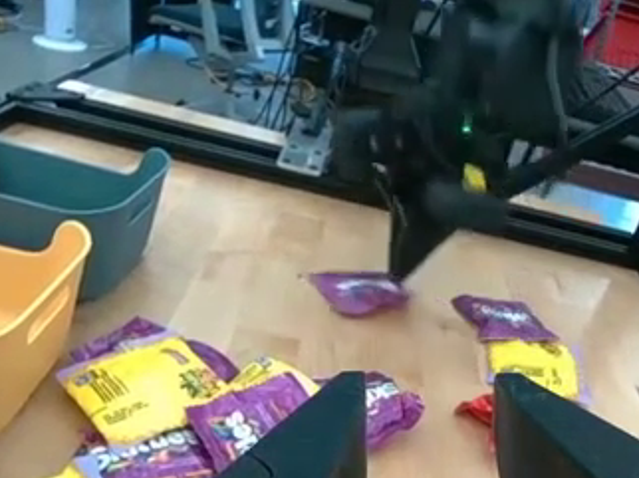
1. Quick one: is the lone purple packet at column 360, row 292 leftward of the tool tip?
Yes
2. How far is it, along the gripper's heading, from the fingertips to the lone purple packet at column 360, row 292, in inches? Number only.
17
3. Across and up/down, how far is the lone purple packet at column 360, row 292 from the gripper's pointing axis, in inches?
left: 1 and down: 5
